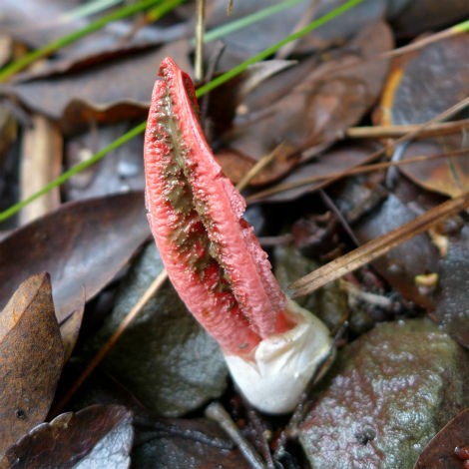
gripper aperture needed for the stinkhorn mushroom seen at (223, 255)?

1.9 centimeters

What's the dry stick seen at (112, 339)'s width?

0.2 centimeters

If you stretched a string from the brown dry leaf seen at (321, 101) straight to the stinkhorn mushroom seen at (223, 255), how long would it be?

8.2 centimeters

Distance of the brown dry leaf seen at (321, 101) from the lens?

25.4 centimeters

What's the end-to-end length of the stinkhorn mushroom seen at (223, 255)?

7.6 centimeters

